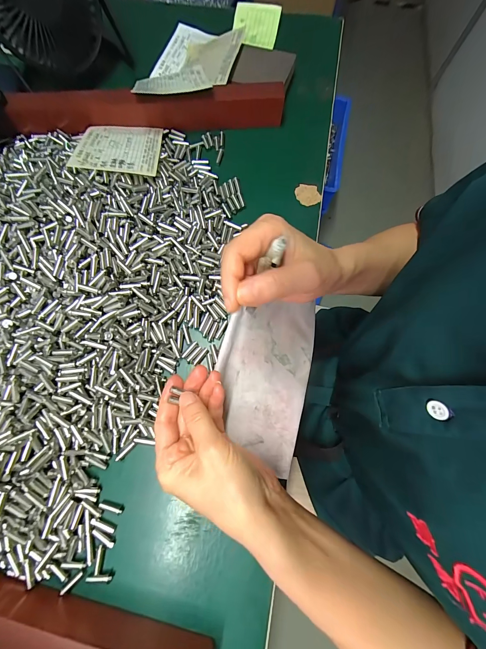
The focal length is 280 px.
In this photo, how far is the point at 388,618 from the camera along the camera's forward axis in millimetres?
193

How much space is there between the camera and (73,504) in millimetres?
237

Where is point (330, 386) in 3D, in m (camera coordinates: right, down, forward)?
(0.114, 0.082, 0.373)

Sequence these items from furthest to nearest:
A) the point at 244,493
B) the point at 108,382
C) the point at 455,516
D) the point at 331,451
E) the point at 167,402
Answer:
the point at 331,451
the point at 108,382
the point at 167,402
the point at 244,493
the point at 455,516

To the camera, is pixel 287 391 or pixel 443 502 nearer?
pixel 443 502

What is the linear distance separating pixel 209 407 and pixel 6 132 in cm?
42.5

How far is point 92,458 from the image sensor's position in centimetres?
24.7

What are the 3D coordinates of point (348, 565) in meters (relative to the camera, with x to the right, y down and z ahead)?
(0.073, 0.169, 0.202)

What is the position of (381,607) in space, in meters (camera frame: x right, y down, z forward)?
(0.092, 0.191, 0.196)

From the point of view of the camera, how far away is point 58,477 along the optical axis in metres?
0.237

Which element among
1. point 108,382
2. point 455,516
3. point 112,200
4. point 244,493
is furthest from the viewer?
point 112,200

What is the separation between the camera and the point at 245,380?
0.271m

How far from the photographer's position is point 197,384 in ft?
0.754

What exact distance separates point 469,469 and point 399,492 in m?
0.060

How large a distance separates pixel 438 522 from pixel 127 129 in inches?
18.24

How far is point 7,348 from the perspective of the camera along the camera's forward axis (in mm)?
248

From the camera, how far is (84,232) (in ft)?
0.839

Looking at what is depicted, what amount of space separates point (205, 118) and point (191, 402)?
0.339 m

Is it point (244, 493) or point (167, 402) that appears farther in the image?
point (167, 402)

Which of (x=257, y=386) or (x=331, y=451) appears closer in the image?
(x=257, y=386)

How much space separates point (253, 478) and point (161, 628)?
15.3 centimetres

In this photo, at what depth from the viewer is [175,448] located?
0.208 meters

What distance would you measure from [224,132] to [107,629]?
50.3 cm
